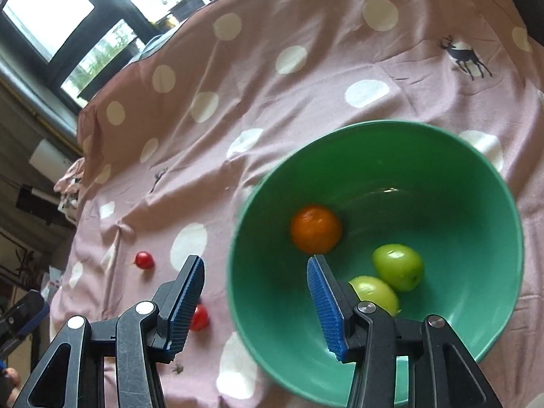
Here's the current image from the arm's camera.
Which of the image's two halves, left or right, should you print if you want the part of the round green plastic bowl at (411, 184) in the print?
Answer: right
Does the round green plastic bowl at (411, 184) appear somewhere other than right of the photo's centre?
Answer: no
